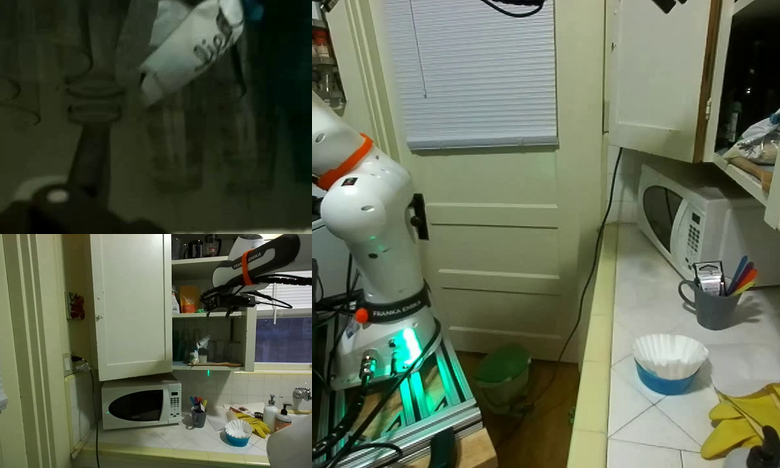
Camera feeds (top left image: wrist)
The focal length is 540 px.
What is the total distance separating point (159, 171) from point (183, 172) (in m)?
0.03

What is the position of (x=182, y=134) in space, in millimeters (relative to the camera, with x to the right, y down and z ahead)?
(28, 19, 572)

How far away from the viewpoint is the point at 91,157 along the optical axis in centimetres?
13.5

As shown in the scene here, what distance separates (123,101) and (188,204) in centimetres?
12.8

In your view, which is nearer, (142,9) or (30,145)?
(142,9)

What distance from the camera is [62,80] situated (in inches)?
18.79

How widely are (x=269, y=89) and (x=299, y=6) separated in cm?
10.2

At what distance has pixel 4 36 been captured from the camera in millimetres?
441

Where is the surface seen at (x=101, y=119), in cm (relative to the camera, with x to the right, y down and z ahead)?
(-5.7, 0.2, 57.1)

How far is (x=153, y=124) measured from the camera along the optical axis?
0.57m

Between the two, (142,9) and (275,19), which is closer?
(142,9)

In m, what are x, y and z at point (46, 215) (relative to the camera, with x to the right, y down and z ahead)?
(-0.022, 0.020, 0.110)

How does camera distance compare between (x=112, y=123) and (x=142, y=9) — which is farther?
(x=112, y=123)

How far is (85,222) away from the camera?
0.11m

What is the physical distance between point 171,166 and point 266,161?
0.10 metres

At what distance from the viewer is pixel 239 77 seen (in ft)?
1.65

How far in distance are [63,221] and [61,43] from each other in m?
0.36

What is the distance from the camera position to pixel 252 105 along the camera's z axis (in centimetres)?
57.9

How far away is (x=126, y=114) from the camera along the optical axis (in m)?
0.58

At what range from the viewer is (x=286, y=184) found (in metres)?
0.59

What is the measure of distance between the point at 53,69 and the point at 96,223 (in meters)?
0.37
